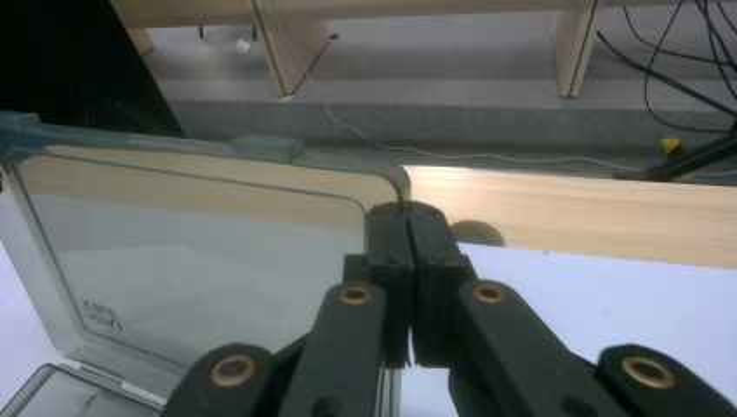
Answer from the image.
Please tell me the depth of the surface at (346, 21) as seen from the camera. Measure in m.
2.28
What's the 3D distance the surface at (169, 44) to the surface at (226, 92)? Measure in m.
0.92
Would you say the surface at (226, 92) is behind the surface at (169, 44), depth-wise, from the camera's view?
No.
